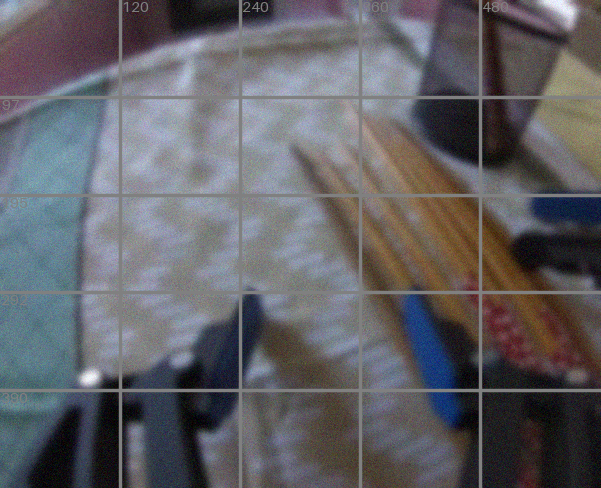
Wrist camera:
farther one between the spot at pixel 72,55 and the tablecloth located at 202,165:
the spot at pixel 72,55
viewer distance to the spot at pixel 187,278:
14 cm
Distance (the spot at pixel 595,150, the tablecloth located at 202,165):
32 cm
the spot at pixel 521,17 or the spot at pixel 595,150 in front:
the spot at pixel 521,17
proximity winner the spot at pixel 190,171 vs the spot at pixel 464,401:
the spot at pixel 464,401
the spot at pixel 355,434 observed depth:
10 cm
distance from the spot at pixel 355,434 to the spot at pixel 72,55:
116 cm
